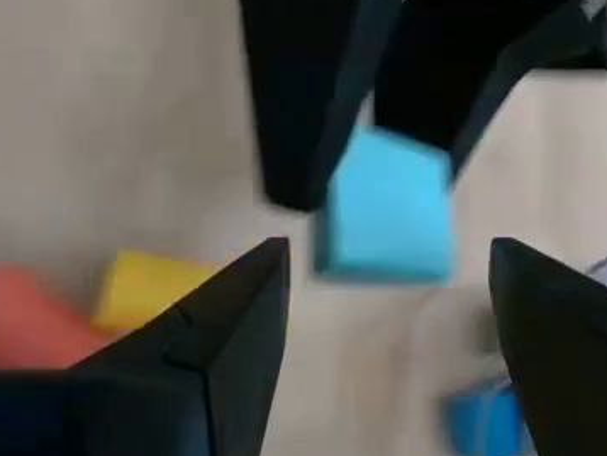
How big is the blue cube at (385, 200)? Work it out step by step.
True size ≈ 3.1 cm
Endpoints: (385, 131), (385, 282)
Apparent size = 282 - 131 = 151 px
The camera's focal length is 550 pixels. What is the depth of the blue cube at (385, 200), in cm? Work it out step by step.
Depth = focal length × true size / apparent size = 550 × 3.1 / 151 = 11.3 cm
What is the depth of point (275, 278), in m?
0.09
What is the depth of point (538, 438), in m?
0.09
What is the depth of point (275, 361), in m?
0.09
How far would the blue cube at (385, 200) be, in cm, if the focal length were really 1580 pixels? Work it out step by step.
Depth = focal length × true size / apparent size = 1580 × 3.1 / 151 = 32.4 cm
